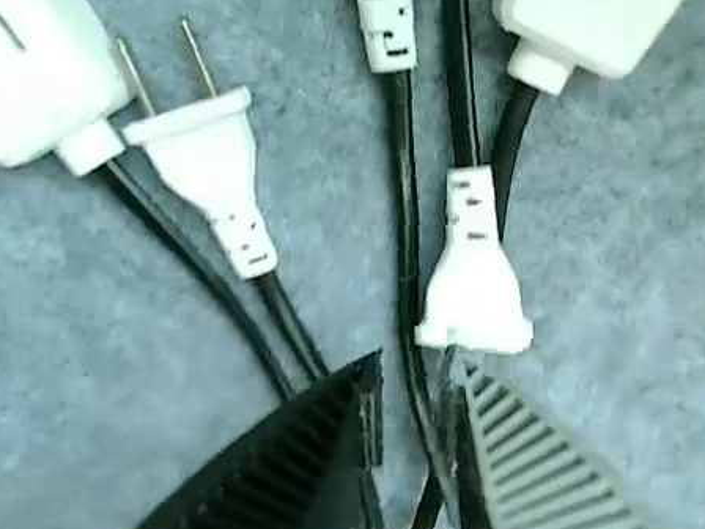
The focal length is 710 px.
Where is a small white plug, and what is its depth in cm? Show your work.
Pixel: (472, 298)
Edge pixels: (473, 347), (489, 169)
Size in pixels = sqrt((489 - 473)^2 + (347 - 169)^2) = 179 px
Real size: about 3.8 cm
Distance = focal length * real size / size in pixels = 710 * 3.8 / 179 = 15.1 cm
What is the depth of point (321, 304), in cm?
16.2
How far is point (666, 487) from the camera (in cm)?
18.1
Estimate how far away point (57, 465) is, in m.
0.175
